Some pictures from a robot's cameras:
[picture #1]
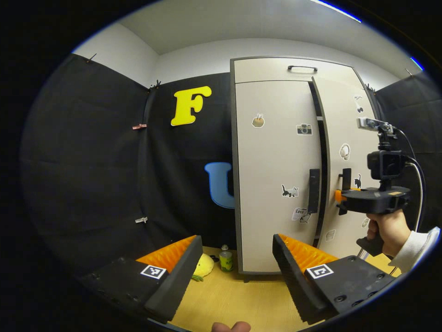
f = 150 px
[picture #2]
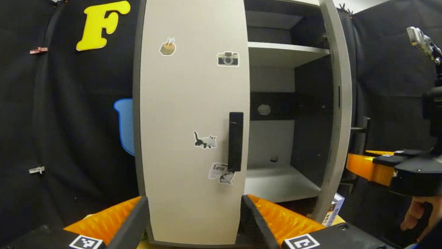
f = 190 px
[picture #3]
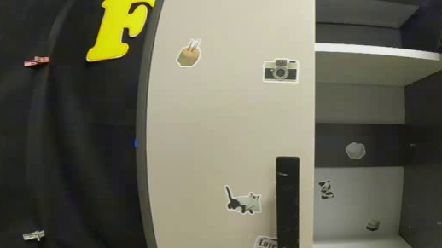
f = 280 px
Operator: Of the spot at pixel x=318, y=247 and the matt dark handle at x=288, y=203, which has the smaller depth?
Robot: the matt dark handle at x=288, y=203
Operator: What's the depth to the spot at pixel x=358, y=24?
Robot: approx. 62.8 centimeters
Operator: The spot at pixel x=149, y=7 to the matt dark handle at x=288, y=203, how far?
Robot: approx. 88.1 centimeters
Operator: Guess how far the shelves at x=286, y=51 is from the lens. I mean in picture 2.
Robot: approx. 48.8 centimeters
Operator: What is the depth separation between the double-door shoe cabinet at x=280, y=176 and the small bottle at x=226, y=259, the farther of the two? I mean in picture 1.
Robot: approx. 22.1 centimeters
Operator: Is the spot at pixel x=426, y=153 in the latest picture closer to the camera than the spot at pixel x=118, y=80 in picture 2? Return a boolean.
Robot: true
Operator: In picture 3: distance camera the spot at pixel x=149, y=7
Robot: approx. 88.9 centimeters
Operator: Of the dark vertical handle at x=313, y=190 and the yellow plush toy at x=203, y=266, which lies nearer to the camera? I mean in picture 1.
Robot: the dark vertical handle
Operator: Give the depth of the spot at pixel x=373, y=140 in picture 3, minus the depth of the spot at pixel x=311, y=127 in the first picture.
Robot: 24.2 centimeters
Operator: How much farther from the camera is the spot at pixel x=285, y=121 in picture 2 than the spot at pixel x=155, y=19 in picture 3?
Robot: 34.1 centimeters
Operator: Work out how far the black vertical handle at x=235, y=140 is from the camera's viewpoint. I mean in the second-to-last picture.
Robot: approx. 41.3 centimeters
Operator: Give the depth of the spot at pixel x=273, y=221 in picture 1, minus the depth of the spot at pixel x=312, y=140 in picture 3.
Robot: 6.5 centimeters
